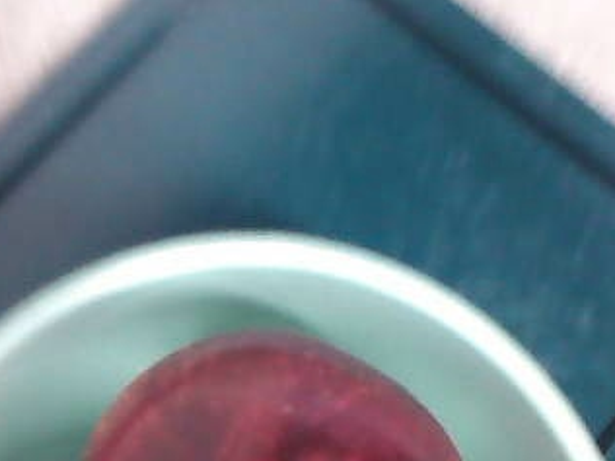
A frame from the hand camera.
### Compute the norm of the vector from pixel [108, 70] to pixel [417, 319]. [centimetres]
about 11.0 centimetres

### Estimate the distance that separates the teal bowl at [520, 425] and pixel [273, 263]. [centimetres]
about 5.1 centimetres

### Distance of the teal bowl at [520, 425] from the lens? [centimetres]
about 15.3 centimetres

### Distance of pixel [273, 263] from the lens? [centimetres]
about 15.0 centimetres

